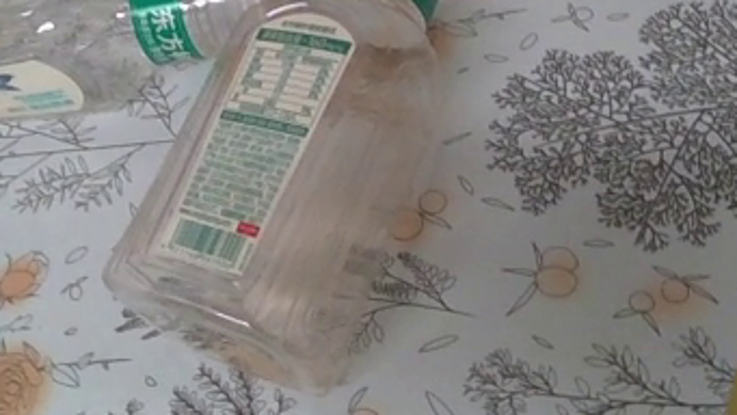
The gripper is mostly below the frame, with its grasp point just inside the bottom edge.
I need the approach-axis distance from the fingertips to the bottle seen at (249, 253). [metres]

Roughly 0.098 meters.

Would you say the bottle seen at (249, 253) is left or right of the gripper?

I'm going with left.

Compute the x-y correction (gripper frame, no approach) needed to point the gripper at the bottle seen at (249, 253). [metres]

Shift 0.012 meters to the left and 0.050 meters down.

